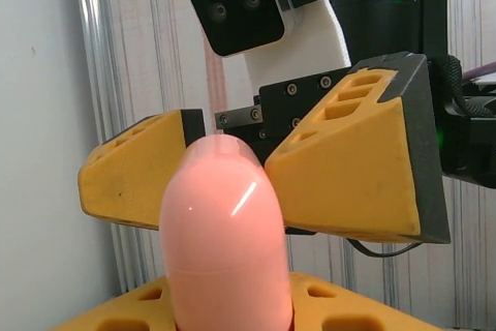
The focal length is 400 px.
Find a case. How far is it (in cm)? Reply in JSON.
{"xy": [226, 263], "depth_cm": 6.0}
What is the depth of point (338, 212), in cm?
9.5
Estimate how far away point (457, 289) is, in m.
0.694
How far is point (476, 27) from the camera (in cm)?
63.1
